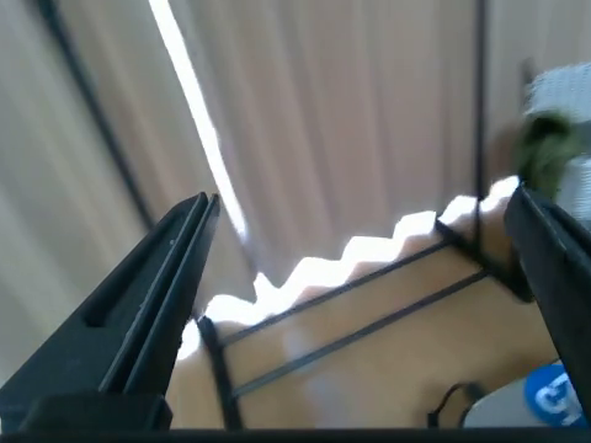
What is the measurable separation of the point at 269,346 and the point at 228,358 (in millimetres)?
104

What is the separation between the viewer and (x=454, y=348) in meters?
0.89

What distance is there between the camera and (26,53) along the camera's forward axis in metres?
0.73

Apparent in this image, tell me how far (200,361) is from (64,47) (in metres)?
0.75

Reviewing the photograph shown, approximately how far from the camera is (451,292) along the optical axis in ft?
3.33

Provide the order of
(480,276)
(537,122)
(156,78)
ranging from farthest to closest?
(480,276)
(156,78)
(537,122)

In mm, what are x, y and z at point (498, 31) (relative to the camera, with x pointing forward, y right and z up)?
(1012, 533, 502)

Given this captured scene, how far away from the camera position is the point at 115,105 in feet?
2.74

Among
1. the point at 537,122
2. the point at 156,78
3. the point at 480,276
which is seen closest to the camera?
the point at 537,122

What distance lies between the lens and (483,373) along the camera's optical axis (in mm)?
827

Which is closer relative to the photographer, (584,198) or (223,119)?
(584,198)

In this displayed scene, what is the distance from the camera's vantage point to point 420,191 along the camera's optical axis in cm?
118.0

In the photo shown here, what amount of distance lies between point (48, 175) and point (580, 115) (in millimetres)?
1249

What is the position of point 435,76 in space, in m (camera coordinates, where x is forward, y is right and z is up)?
(1.013, 0.361, 0.376)

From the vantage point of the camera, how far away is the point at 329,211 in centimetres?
110.0

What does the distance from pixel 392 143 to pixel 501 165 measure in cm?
44.5

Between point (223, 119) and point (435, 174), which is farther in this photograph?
point (435, 174)

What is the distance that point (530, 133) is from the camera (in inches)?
26.18

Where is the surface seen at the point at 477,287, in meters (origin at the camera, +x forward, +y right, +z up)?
(1.012, 0.472, -0.170)

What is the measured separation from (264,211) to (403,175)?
41.2 centimetres

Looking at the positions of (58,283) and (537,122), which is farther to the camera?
(58,283)

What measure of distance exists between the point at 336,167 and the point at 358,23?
0.34 meters

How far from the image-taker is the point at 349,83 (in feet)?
3.09
